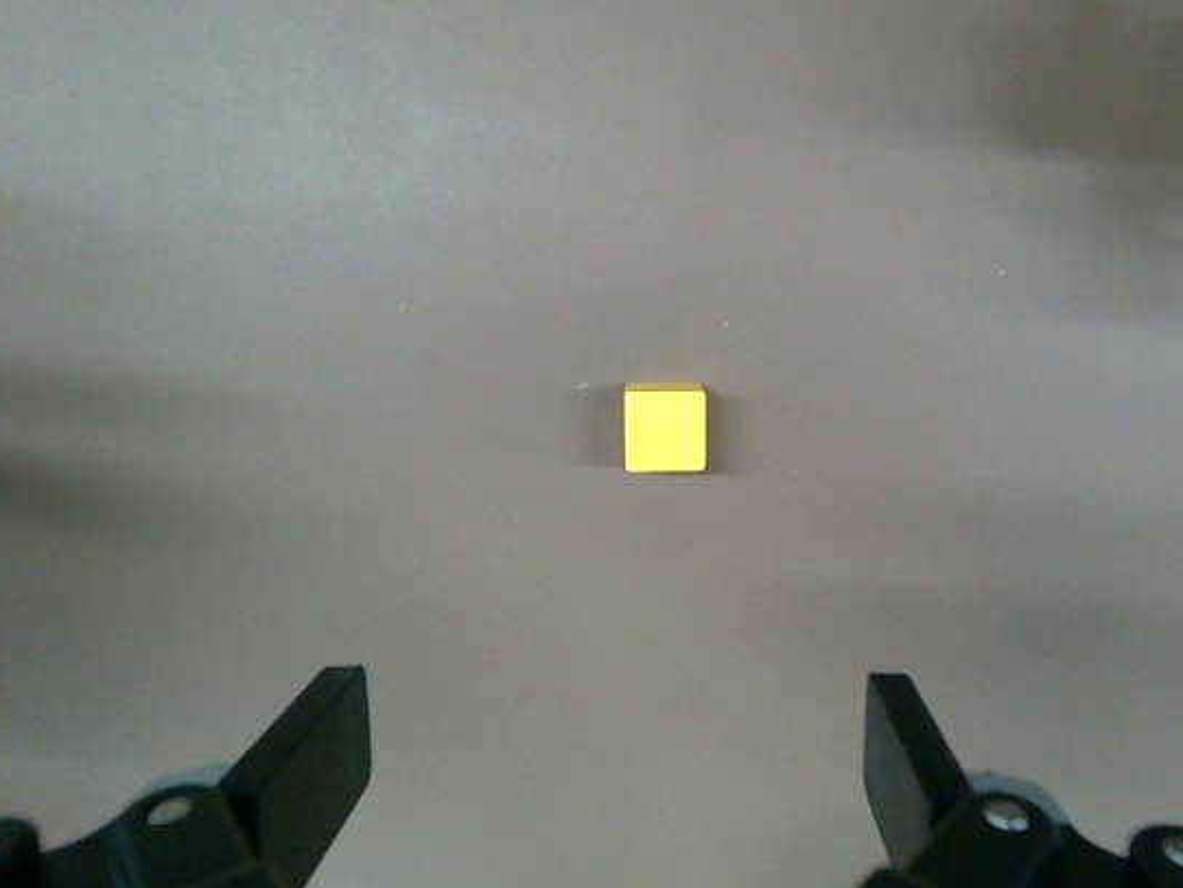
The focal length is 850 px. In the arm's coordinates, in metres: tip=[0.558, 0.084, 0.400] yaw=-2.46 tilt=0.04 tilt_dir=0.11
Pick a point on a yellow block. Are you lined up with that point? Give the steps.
Yellow block: at (663, 414)
Spot straight below the gripper: (675, 428)
Error right in the picture ≈ -0.007 m
Error up in the picture ≈ 0.009 m
Picture right, in the arm's axes = (cos(yaw), sin(yaw)) = (cos(-2.46), sin(-2.46)) = (-0.777, -0.630)
Picture up, in the arm's axes = (-sin(yaw), cos(yaw)) = (0.630, -0.777)
Move = error right × picture right + error up × picture up = -0.007 × (-0.777, -0.630) + 0.009 × (0.630, -0.777) = (0.011, -0.003) m
Target = tip + move = (0.558, 0.084) + (0.011, -0.003) = (0.569, 0.081) m
Length of the move = √(0.011² + (-0.003)²) = 0.011 m
Lined up (within 0.02 m)? 0.011 < 0.02, so yes
